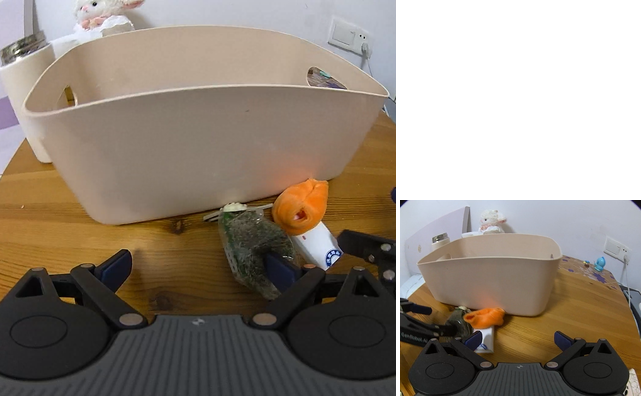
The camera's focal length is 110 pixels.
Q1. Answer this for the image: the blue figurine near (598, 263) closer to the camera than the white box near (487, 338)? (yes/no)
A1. No.

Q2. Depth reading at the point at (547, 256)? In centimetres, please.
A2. 25.7 cm.

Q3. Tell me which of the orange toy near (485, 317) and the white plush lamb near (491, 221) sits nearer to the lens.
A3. The orange toy.

